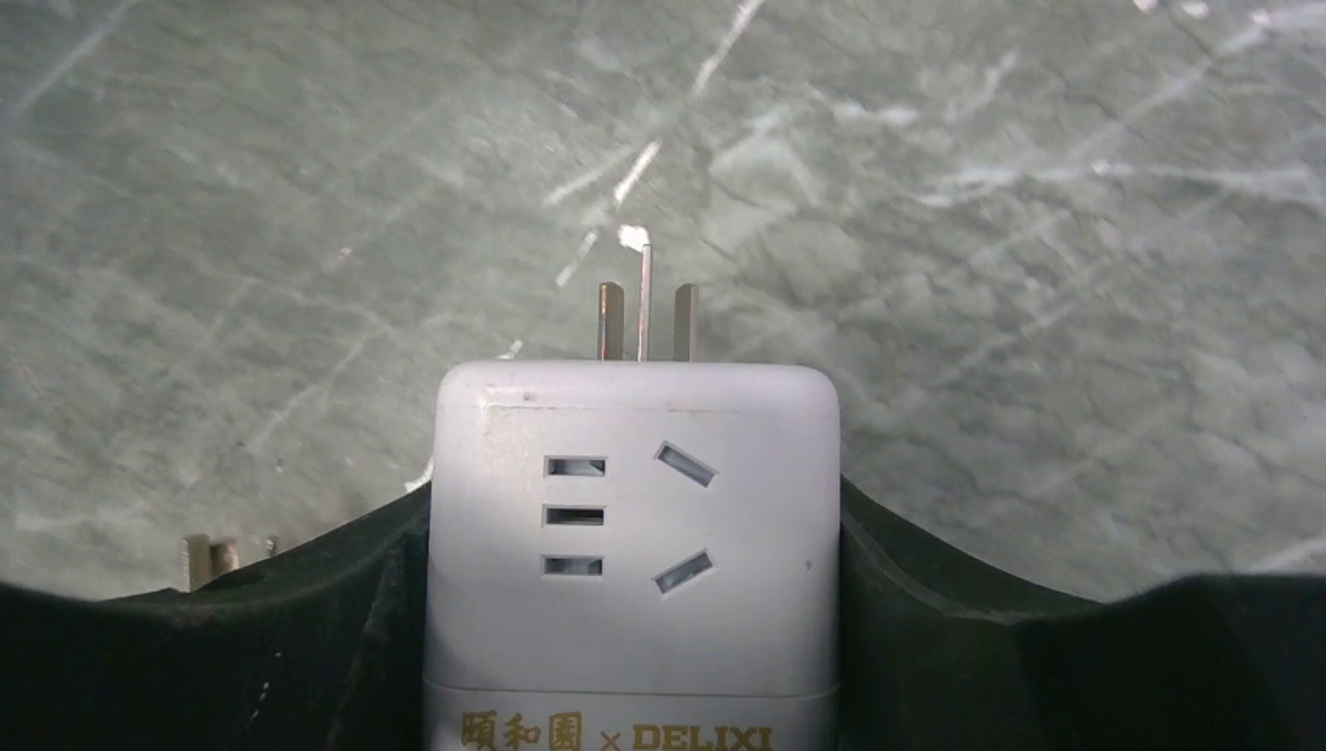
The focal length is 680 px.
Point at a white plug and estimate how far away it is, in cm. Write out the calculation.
Position in the image: (632, 546)
Edge pixels: (432, 517), (838, 517)
Span in the image = 838 - 432 = 406 px
Physical span ≈ 5.5 cm
Depth = focal length * physical span / span in the image = 680 * 5.5 / 406 = 9.2 cm
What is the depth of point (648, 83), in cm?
15.8
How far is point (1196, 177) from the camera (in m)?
0.147
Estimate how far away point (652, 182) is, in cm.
16.0
